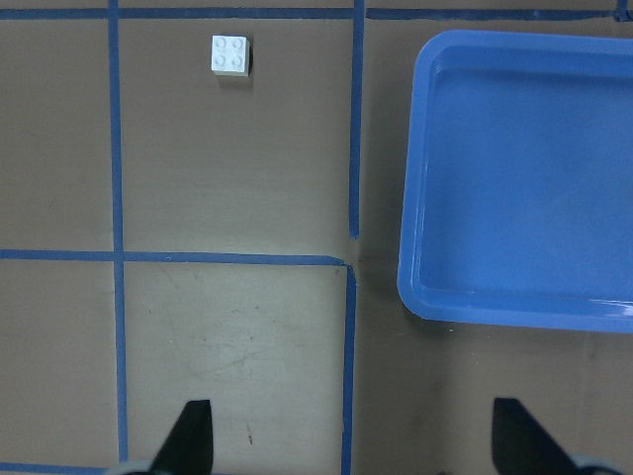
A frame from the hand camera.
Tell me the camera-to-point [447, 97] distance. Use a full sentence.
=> In this image, the depth of point [447, 97] is roughly 44.6 centimetres.
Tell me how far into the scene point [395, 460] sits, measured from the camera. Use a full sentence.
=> From the lens, point [395, 460] is about 48.7 centimetres away.
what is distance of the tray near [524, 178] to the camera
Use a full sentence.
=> Seen from the camera, the tray near [524, 178] lies at a depth of 45.0 centimetres.
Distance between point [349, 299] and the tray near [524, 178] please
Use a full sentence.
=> Taking depth into account, point [349, 299] and the tray near [524, 178] are 21.0 centimetres apart.
